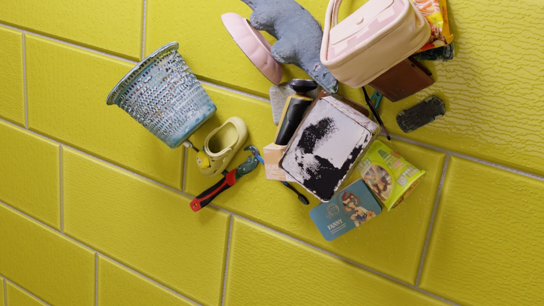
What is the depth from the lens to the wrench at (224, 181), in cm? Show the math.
Edges: (189, 203), (258, 152)
Physical span across the view: about 22.2 cm
Span in the image = sqrt((258 - 189)^2 + (203 - 152)^2) = 86 px
Focal length: about 500 px
Distance = focal length * physical span / span in the image = 500 * 22.2 / 86 = 129.1 cm
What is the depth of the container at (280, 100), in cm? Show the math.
Edges: (272, 118), (317, 85)
Physical span across the view: about 12.4 cm
Span in the image = sqrt((317 - 272)^2 + (118 - 85)^2) = 56 px
Distance = focal length * physical span / span in the image = 500 * 12.4 / 56 = 110.7 cm
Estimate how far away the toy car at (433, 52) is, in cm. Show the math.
Edges: (413, 57), (454, 45)
Physical span across the view: about 8.2 cm
Span in the image = sqrt((454 - 413)^2 + (57 - 45)^2) = 43 px
Distance = focal length * physical span / span in the image = 500 * 8.2 / 43 = 95.3 cm
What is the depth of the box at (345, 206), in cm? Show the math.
Edges: (317, 228), (373, 193)
Physical span across the view: about 15.0 cm
Span in the image = sqrt((373 - 317)^2 + (228 - 193)^2) = 66 px
Distance = focal length * physical span / span in the image = 500 * 15.0 / 66 = 113.6 cm
